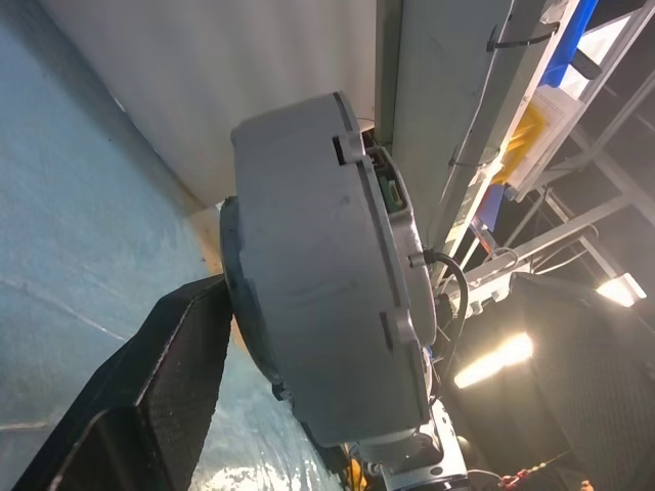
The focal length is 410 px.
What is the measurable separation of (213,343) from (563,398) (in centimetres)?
7.5

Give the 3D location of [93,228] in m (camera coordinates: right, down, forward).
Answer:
(-0.187, -0.016, 0.315)

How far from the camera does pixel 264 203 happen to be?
0.286 ft

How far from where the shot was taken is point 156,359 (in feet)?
0.209

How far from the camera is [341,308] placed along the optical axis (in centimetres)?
8.1

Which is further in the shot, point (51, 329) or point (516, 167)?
point (516, 167)

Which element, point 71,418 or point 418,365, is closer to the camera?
point 71,418

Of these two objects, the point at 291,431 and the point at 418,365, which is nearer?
the point at 418,365

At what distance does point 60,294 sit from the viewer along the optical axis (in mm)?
227

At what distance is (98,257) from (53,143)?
0.108 metres

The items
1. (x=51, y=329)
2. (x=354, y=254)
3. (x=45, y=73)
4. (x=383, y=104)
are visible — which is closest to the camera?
(x=354, y=254)

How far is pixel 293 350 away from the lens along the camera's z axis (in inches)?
3.30

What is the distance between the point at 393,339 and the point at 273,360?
0.027 m

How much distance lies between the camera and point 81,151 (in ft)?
1.233

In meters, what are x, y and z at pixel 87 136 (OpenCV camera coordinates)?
(-0.254, -0.119, 0.416)

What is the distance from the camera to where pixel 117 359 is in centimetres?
6.7

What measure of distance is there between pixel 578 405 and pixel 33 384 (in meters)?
0.205

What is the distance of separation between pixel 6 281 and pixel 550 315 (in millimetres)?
229

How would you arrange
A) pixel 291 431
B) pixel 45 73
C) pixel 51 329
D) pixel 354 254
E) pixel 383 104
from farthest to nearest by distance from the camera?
1. pixel 383 104
2. pixel 291 431
3. pixel 45 73
4. pixel 51 329
5. pixel 354 254

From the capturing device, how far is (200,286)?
8.7 cm

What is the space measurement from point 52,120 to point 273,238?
1.196 feet

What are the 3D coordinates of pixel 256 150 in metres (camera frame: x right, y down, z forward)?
(-0.017, -0.024, 0.096)

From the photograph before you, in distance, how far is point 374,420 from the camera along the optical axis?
0.305 ft
